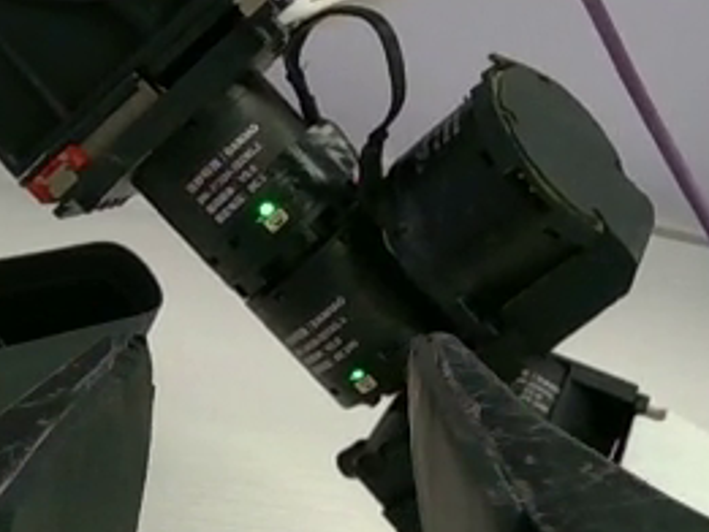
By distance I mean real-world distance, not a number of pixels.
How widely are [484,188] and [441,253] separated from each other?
24 millimetres

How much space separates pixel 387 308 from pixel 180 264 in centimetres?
35.8

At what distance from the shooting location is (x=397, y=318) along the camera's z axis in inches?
13.05

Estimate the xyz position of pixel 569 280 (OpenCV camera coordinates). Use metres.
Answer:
(0.062, 0.004, 0.312)

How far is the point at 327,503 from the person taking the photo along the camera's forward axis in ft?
1.893

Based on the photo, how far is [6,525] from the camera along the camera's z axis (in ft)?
0.272

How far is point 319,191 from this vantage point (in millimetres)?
324

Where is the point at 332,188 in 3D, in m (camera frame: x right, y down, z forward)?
(-0.007, -0.024, 0.326)

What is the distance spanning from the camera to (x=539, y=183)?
29.0 cm

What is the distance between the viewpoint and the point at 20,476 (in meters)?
0.091

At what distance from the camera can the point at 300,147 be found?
327 millimetres

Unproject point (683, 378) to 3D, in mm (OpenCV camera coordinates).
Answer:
(243, 83, 798)

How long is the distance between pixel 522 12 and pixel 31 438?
0.767 meters

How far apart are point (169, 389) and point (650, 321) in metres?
0.416

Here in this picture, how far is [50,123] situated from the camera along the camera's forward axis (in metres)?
0.331

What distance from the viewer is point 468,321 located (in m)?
0.321

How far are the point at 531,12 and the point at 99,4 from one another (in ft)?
1.817

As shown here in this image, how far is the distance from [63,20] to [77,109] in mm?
28
